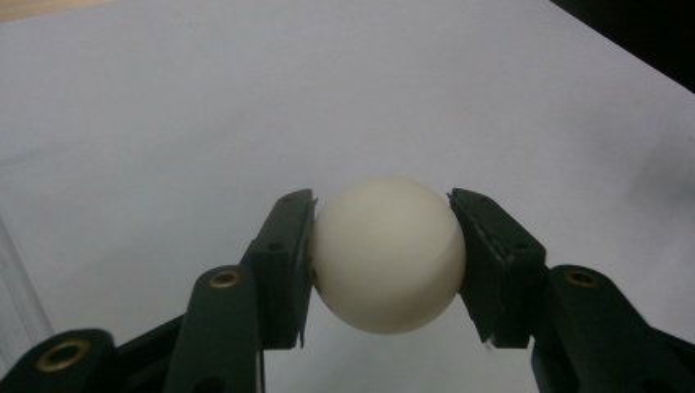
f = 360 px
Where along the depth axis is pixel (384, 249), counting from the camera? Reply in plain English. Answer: From the viewpoint of this photo, pixel (384, 249) is 7.9 cm away.
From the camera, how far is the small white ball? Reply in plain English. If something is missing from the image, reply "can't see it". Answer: The small white ball is at a depth of 7.9 cm.
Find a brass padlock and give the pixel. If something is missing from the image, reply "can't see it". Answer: can't see it
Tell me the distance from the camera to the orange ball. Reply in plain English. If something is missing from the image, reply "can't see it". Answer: can't see it
